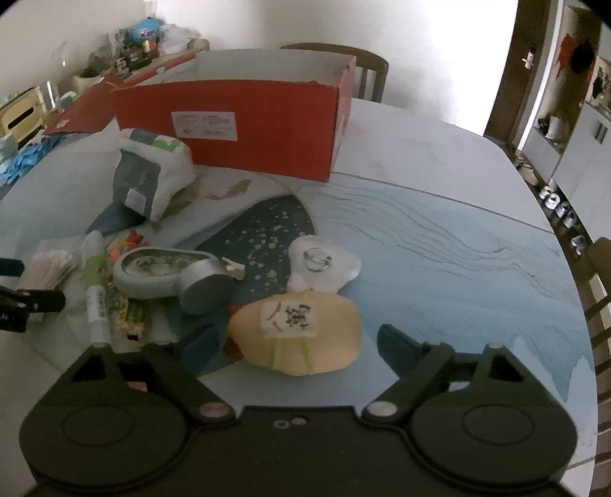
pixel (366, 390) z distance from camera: 16.1 centimeters
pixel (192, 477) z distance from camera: 3.5 centimeters
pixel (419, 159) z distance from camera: 34.5 centimeters
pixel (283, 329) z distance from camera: 13.7 centimeters
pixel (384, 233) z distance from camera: 25.0 centimeters
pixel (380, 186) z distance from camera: 29.7 centimeters
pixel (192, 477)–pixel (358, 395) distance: 14.3 centimeters
